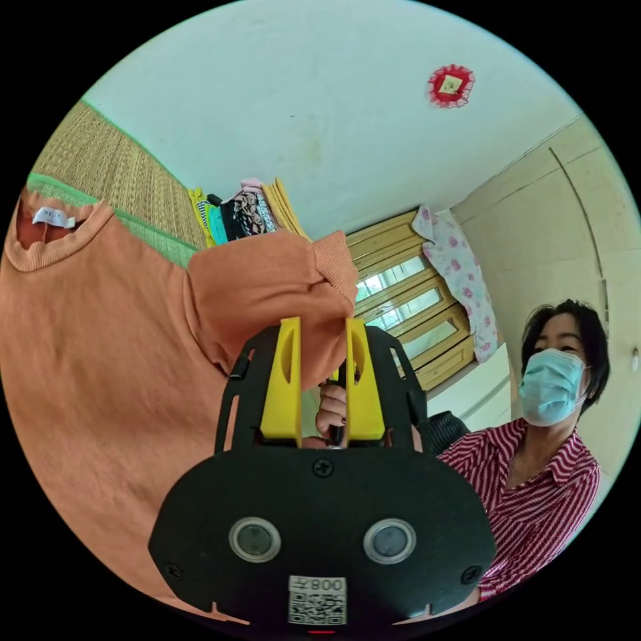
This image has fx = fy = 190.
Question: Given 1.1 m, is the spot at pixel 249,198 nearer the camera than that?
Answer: Yes.

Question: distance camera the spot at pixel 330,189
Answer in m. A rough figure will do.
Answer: 1.04 m.

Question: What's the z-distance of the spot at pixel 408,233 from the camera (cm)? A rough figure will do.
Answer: 189 cm.

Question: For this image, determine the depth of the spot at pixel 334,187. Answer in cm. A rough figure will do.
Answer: 102 cm.

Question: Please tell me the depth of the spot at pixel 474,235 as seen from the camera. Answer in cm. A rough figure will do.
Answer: 225 cm.

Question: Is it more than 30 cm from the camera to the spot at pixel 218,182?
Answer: Yes.

